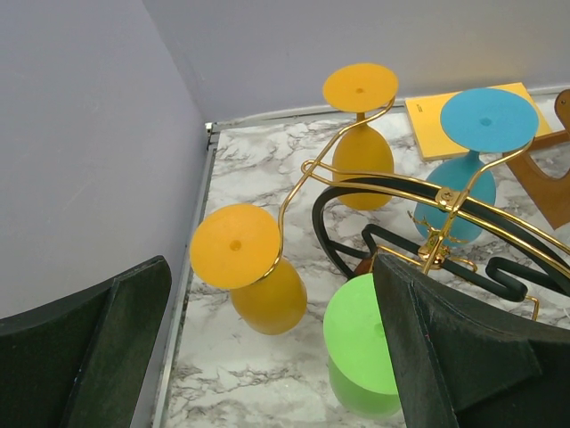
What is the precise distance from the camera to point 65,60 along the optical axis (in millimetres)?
386

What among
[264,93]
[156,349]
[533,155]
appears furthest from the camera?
[264,93]

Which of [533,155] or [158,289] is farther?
[533,155]

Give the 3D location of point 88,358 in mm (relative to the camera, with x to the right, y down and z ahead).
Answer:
(-51, 35, 87)

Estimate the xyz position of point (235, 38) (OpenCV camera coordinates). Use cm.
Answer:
(-9.4, -31.8, 61.5)

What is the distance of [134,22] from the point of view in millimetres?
527

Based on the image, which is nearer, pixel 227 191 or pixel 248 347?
pixel 248 347

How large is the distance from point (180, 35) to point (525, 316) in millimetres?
694

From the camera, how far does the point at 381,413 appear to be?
0.313 meters

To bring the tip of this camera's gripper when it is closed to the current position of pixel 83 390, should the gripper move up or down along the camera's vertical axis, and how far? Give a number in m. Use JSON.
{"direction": "down", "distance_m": 0.024}

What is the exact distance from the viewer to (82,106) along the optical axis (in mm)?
407

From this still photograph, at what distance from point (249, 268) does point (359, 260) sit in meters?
0.301

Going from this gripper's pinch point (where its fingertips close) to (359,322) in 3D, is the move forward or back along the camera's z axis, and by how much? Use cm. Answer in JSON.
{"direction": "forward", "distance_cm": 7.1}

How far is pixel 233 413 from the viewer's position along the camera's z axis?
0.455 metres

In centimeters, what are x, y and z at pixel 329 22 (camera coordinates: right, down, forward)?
(6.9, -33.0, 58.5)

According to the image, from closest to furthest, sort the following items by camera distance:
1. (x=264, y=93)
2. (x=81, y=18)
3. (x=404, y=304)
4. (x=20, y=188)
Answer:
1. (x=404, y=304)
2. (x=20, y=188)
3. (x=81, y=18)
4. (x=264, y=93)

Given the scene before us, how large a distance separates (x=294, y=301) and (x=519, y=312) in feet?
1.037

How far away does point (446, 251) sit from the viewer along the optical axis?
0.293 metres

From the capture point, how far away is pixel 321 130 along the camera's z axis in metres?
0.692

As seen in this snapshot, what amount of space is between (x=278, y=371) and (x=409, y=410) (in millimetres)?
395

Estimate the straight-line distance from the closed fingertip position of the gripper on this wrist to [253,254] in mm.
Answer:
127

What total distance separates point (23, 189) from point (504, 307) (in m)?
0.578

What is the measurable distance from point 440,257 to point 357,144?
16.6cm

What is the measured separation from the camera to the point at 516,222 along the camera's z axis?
22.7 centimetres

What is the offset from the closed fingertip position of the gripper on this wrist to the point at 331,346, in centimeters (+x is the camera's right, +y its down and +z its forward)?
(3.4, 6.0, 6.5)

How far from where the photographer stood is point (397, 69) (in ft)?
2.142

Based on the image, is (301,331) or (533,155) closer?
(301,331)
